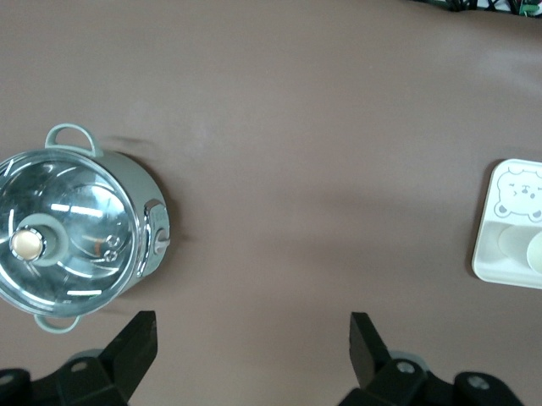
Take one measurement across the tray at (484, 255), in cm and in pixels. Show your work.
Physical size ≈ 22.4 cm
Edges: (506, 160), (506, 284)
Size in the image = 284 − 160 = 124 px
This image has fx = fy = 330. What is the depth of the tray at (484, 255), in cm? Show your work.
Distance = focal length × physical size ÷ size in the image = 330 × 22.4 ÷ 124 = 59.6 cm
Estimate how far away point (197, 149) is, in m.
0.574
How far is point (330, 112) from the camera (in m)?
0.565
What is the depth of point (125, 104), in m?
0.566
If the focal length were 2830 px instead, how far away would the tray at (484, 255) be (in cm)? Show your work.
Distance = focal length × physical size ÷ size in the image = 2830 × 22.4 ÷ 124 = 511.2 cm
